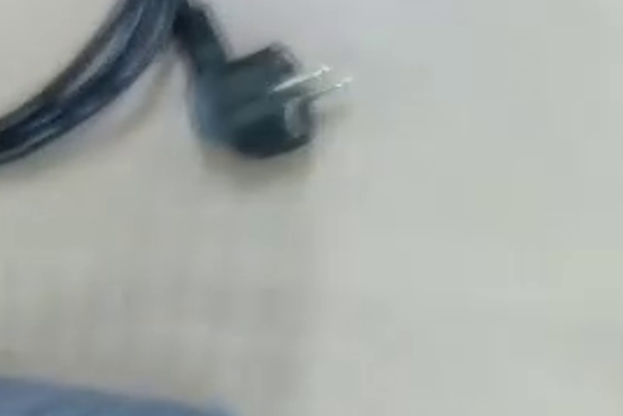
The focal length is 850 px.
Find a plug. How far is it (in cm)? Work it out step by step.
Location: (257, 99)
Endpoints: (221, 143), (265, 48)
Size in pixels = √((265 - 221)² + (143 - 48)²) = 105 px
True size ≈ 3.6 cm
Distance = focal length × true size / size in pixels = 850 × 3.6 / 105 = 29.1 cm
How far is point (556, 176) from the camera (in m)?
0.306
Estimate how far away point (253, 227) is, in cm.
31.1
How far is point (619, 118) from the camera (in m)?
0.304
